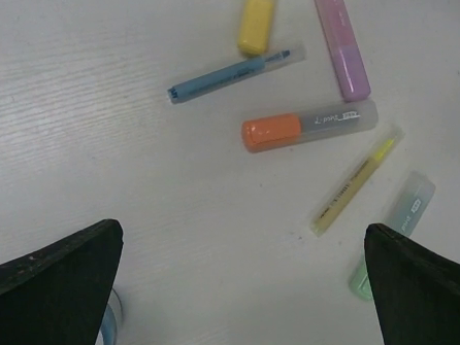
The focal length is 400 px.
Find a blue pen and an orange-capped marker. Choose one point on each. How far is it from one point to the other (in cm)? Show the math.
Blue pen: pixel (188, 90), depth ≈ 30.8 cm
Orange-capped marker: pixel (267, 133), depth ≈ 31.3 cm
Offset in the image plane ≈ 6.9 cm
Depth offset = 31.3 - 30.8 = 0.5 cm
Straight-line distance = √(offset in the image plane² + depth offset²) = √(6.9² + 0.5²) = 6.9 cm
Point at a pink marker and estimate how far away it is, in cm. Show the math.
Location: (343, 47)
Edge pixels: (326, 37), (352, 30)
Span in pixels = √((352 - 326)² + (37 - 30)²) = 27 px
Physical span ≈ 2.2 cm
Distance = focal length · physical span / span in pixels = 400 · 2.2 / 27 = 32.6 cm
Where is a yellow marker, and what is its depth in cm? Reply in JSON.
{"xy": [258, 7], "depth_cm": 31.9}
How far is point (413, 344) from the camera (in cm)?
10.4
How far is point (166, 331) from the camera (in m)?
0.30
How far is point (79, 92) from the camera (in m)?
0.30
